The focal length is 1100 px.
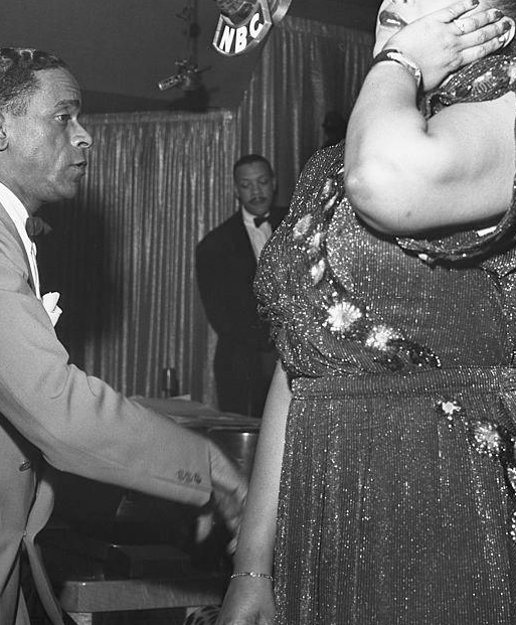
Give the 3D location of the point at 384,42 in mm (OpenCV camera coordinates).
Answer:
(146, -311, 1256)

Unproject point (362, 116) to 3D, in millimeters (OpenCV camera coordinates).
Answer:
(105, -197, 1094)

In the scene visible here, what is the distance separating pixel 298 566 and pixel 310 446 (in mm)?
128

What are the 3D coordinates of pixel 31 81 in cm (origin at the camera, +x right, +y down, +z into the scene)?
(-44, -45, 217)

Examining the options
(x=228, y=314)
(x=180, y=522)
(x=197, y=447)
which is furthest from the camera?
(x=228, y=314)

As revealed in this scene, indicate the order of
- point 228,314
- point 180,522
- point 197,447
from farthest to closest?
1. point 228,314
2. point 180,522
3. point 197,447

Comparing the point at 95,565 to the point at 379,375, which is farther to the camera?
the point at 95,565

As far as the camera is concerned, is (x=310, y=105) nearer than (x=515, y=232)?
No

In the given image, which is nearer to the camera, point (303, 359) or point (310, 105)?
point (303, 359)

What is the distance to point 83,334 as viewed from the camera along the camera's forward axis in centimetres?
831

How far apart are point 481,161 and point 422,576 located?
0.42 metres

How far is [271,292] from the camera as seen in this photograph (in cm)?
124

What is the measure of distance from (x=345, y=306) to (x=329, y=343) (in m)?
0.05

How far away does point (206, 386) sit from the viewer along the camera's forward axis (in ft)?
26.1

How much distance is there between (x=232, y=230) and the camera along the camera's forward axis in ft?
23.0

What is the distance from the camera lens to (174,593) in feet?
7.46

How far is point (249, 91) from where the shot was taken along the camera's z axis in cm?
787

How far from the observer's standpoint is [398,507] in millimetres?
1134

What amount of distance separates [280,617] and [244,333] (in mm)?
5783

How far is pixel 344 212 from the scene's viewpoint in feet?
3.88

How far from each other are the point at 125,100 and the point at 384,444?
22.6ft

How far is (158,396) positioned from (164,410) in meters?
4.83

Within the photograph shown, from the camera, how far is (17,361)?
5.57 feet
